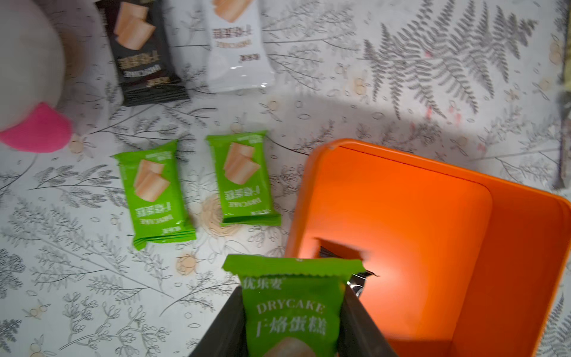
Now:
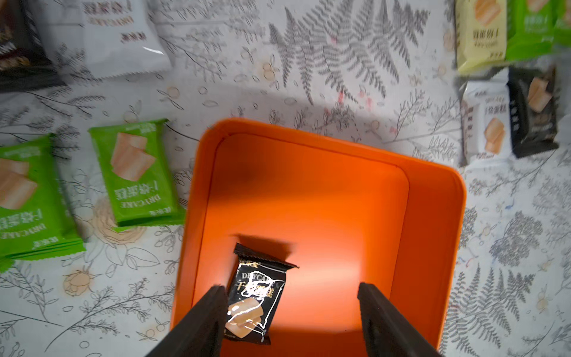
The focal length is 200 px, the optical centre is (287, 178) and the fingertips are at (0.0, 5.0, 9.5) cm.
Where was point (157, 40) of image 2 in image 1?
[267, 60]
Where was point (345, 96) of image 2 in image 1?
[433, 111]
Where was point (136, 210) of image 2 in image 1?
[240, 210]
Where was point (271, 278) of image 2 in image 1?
[352, 283]
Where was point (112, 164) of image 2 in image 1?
[225, 169]
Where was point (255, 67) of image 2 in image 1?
[348, 83]
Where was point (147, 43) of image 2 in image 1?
[260, 63]
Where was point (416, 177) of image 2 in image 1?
[505, 199]
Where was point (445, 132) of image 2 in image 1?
[541, 152]
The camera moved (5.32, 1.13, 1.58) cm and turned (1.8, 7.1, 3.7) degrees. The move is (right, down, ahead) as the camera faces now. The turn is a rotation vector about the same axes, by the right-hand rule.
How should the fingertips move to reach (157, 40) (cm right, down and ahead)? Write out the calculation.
Same point in image 1: (267, 60)
Lens distortion: small
Corrected for the turn = (267, 60) rotated by (-1.8, -7.1, -3.7) degrees = (235, 68)
Disparity in x = 235 - 157 = 78 px
Pixels from centre = 235 - 287 = -52 px
Depth = (focal length * move right - pixels from centre * move ahead) / disparity = (200 * 5.32 - (-52) * 1.58) / 78 = (1064 - (-82.16)) / 78 = 1146.16 / 78 = 14.7 cm
Right of the camera ≈ -9.6 cm
Down from the camera ≈ -9.6 cm
From the fingertips = (right, down, depth) - fingertips = (-9.6, -9.6, 14.7) - (0.0, 5.0, 9.5) = (-9.6, -14.6, 5.2) cm
If I closed now, would that point be between the fingertips? no
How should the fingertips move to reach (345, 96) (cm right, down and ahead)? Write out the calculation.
Same point in image 1: (433, 111)
Lens distortion: small
Corrected for the turn = (433, 111) rotated by (-1.8, -7.1, -3.7) degrees = (393, 115)
Disparity in x = 393 - 345 = 48 px
Pixels from centre = 393 - 287 = 106 px
Depth = (focal length * move right - pixels from centre * move ahead) / disparity = (200 * 5.32 - 106 * 1.58) / 48 = (1064 - 167.48) / 48 = 896.52 / 48 = 18.7 cm
Right of the camera ≈ 5.4 cm
Down from the camera ≈ -7.2 cm
From the fingertips = (right, down, depth) - fingertips = (5.4, -7.2, 18.7) - (0.0, 5.0, 9.5) = (5.4, -12.2, 9.2) cm
If I closed now, would that point be between the fingertips? no
